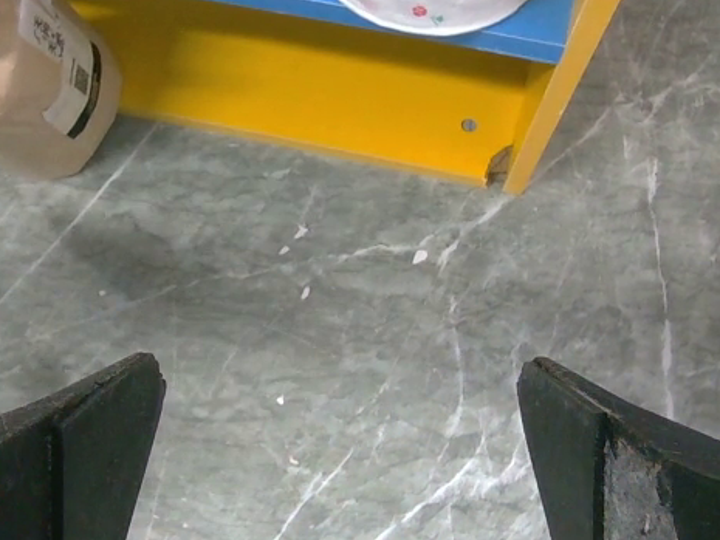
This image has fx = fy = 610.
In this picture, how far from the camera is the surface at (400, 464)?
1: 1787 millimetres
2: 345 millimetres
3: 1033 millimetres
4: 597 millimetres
2
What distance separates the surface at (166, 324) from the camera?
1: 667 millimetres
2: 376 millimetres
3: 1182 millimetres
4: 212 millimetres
2
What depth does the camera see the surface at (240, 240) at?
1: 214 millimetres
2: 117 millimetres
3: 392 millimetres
3
